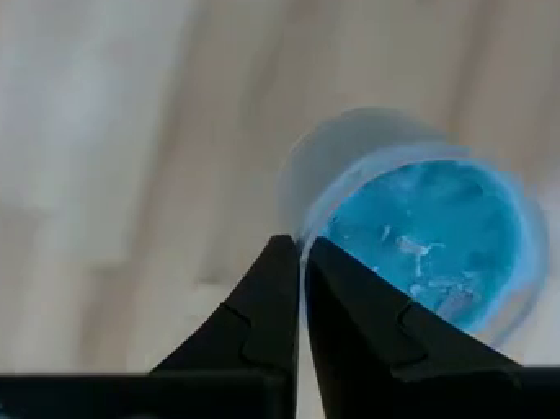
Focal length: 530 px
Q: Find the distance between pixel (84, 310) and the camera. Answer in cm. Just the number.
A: 28.6
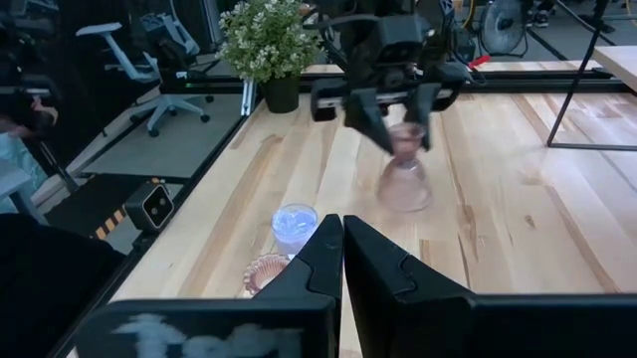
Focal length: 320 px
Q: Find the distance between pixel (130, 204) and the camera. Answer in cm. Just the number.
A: 38.3
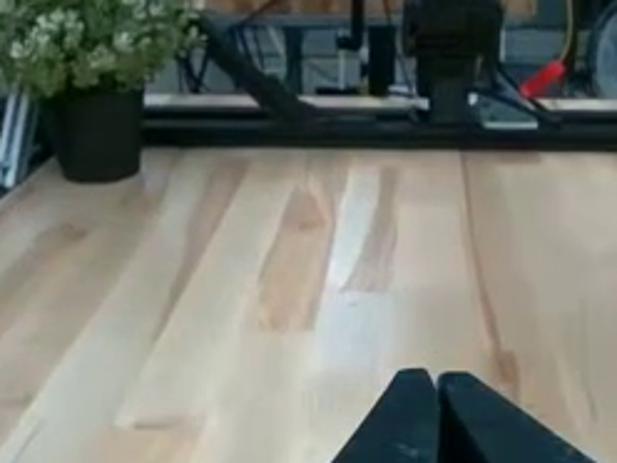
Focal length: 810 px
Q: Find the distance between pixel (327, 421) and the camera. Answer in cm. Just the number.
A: 38.5
